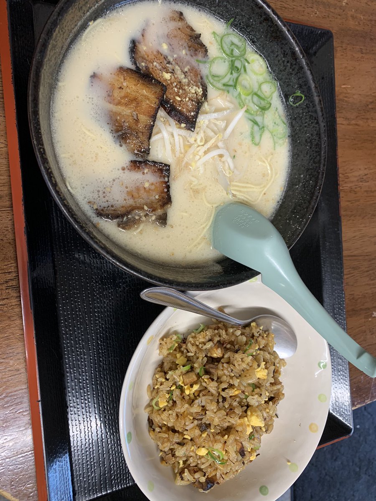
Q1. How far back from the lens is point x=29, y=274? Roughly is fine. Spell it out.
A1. Forty-four centimetres

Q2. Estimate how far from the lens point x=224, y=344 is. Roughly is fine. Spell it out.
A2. Forty-eight centimetres

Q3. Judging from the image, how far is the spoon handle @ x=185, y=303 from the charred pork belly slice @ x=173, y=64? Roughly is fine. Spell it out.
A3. Nineteen centimetres

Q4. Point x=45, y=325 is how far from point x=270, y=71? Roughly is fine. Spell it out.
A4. Twenty-eight centimetres

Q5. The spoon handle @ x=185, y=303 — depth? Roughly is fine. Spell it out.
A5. Forty-six centimetres

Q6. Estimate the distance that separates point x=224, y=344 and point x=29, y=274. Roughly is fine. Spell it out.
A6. Eighteen centimetres

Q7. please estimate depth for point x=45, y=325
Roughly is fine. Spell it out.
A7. Forty-five centimetres

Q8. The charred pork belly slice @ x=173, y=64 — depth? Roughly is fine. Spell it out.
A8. Forty-four centimetres

